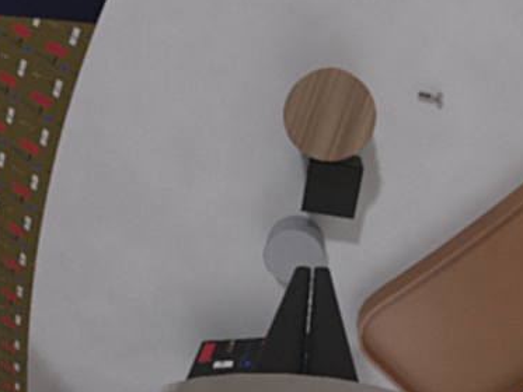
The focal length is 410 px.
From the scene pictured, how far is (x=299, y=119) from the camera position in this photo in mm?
219

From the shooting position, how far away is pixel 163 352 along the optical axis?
0.365 metres

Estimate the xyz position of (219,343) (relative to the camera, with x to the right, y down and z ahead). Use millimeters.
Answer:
(-39, 127, 342)

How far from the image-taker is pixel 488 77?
243 mm

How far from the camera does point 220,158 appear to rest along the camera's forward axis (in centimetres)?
29.4

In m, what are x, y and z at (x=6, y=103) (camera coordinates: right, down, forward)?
(-0.801, -0.257, 1.100)

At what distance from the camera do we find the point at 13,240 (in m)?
1.257

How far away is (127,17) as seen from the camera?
0.272 meters

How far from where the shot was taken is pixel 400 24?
0.799 ft

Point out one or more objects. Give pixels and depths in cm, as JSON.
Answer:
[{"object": "cube", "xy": [332, 186], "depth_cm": 25.2}, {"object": "tray", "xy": [516, 287], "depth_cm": 28.7}, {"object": "cylinder", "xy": [330, 115], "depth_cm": 21.5}, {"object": "bolt", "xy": [432, 95], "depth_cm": 25.0}]

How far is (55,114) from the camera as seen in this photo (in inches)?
42.46
